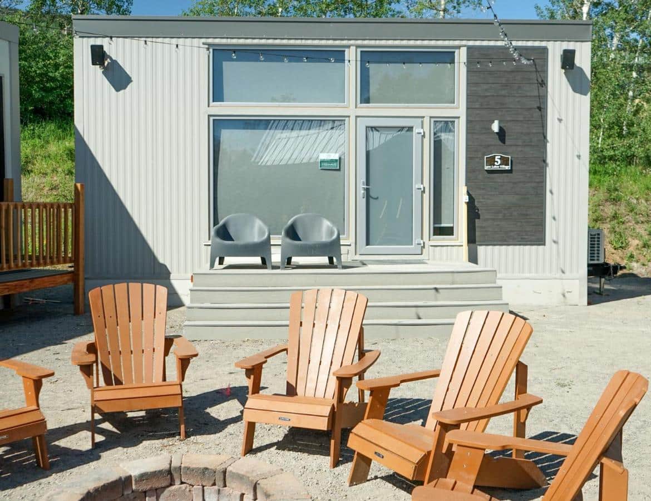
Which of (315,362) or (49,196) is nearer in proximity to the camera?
(315,362)

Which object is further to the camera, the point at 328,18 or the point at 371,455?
the point at 328,18

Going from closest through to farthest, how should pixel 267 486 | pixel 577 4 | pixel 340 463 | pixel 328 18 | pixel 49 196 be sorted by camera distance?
1. pixel 267 486
2. pixel 340 463
3. pixel 328 18
4. pixel 49 196
5. pixel 577 4

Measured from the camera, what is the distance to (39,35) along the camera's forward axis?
73.5 feet

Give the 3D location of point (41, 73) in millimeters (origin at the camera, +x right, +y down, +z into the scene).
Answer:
(-8096, -5051, 19359)

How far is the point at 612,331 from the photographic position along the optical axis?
7152mm

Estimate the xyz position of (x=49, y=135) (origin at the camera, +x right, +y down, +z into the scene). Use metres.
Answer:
(-7.18, -2.99, 17.69)

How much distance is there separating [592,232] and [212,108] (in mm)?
5532

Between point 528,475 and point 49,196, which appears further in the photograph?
point 49,196

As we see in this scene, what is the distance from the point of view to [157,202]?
8648 millimetres

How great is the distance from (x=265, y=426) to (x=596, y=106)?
18795mm

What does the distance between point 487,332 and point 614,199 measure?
12442mm

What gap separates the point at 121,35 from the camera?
335 inches

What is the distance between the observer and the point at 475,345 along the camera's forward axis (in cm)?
347

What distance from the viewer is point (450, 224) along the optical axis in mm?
8961

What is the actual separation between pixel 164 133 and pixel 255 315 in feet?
10.2

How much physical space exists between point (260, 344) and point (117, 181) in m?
3.45

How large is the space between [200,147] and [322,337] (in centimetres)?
519

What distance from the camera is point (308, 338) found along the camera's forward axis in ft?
13.6

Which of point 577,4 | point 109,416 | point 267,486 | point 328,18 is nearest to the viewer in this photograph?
point 267,486

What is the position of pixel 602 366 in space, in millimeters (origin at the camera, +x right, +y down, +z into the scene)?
(2289, 957, 5605)

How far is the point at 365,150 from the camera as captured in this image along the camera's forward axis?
8.85m

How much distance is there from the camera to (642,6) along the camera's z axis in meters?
20.5
